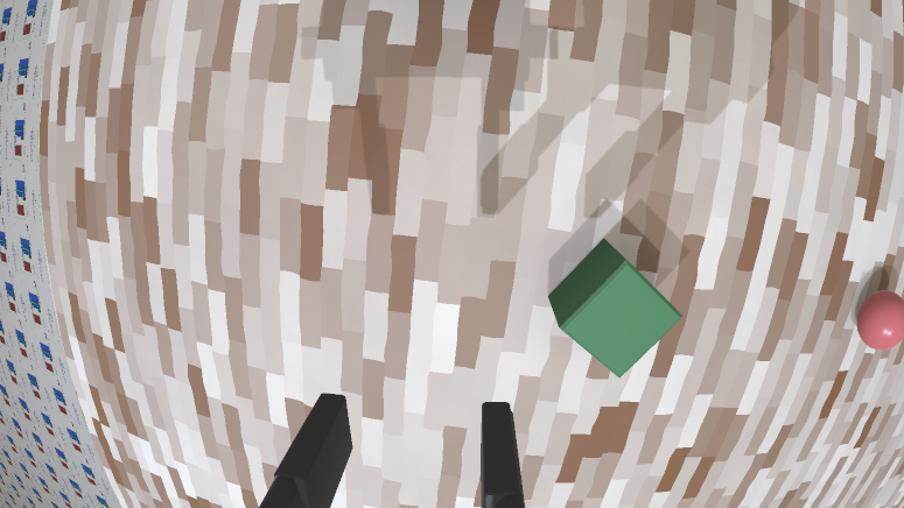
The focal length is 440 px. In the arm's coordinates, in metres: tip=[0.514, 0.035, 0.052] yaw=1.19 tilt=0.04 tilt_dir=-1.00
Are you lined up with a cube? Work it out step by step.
Cube: pixel (611, 309)
Spot straight below the gripper: (445, 298)
Error right in the picture ≈ 0.078 m
Error up in the picture ≈ 0.012 m (measured parallel to the ground, though from here the point appears below the landing spot)
Picture right, in the arm's axes = (cos(yaw), sin(yaw)) = (cos(1.19), sin(1.19)) = (0.372, 0.928)
Picture up, in the arm's axes = (-sin(yaw), cos(yaw)) = (-0.928, 0.372)
Move = error right × picture right + error up × picture up = 0.078 × (0.372, 0.928) + 0.012 × (-0.928, 0.372) = (0.018, 0.077) m
New position = tip + move = (0.514, 0.035) + (0.018, 0.077) = (0.532, 0.112) m
Distance to move = √(0.018² + 0.077²) = 0.079 m
Lined up (within 0.02 m)? 0.079 ≥ 0.02, so no
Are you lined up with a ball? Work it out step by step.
Ball: pixel (882, 319)
Spot straight below the gripper: (445, 298)
Error right in the picture ≈ 0.288 m
Error up in the picture ≈ -0.011 m
Picture right, in the arm's axes = (cos(yaw), sin(yaw)) = (cos(1.19), sin(1.19)) = (0.372, 0.928)
Picture up, in the arm's axes = (-sin(yaw), cos(yaw)) = (-0.928, 0.372)
Move = error right × picture right + error up × picture up = 0.288 × (0.372, 0.928) + (-0.011) × (-0.928, 0.372) = (0.117, 0.263) m
New position = tip + move = (0.514, 0.035) + (0.117, 0.263) = (0.631, 0.298) m
Distance to move = √(0.117² + 0.263²) = 0.288 m
Lined up (within 0.02 m)? 0.288 ≥ 0.02, so no
